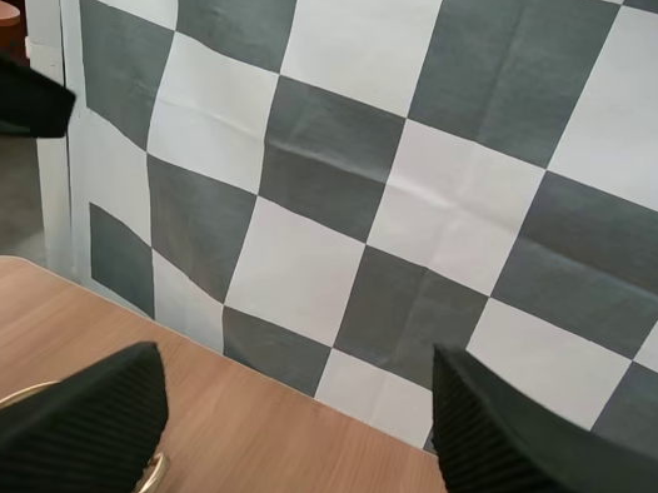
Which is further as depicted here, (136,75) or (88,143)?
(88,143)

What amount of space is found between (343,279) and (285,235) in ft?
0.304

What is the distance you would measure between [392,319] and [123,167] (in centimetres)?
43.5

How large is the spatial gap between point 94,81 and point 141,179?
0.147m

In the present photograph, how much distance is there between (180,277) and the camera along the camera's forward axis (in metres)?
0.713

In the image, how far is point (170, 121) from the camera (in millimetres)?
625

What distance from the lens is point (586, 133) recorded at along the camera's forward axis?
44.5 centimetres

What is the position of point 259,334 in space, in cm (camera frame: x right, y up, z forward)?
(-9.5, -12.1, 67.6)

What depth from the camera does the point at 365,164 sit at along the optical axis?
1.823 feet

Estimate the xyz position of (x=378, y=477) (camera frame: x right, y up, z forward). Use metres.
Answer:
(0.060, -0.278, 0.587)

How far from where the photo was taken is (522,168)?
0.483 m

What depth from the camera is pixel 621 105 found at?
426 mm

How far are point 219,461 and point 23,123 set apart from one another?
455 mm

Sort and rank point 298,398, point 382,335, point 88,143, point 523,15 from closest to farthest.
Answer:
point 523,15
point 382,335
point 298,398
point 88,143

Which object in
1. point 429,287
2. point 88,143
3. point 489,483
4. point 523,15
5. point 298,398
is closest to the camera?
point 489,483

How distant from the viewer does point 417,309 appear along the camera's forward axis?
588 mm

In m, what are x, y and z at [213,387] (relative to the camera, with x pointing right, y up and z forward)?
(-0.151, -0.185, 0.650)

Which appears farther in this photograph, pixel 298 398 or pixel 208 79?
pixel 298 398

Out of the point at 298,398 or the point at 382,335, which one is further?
the point at 298,398

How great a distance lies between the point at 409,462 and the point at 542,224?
0.341 metres

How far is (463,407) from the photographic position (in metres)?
0.092

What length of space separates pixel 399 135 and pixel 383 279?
175 millimetres

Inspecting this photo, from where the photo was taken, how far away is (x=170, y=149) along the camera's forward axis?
639mm
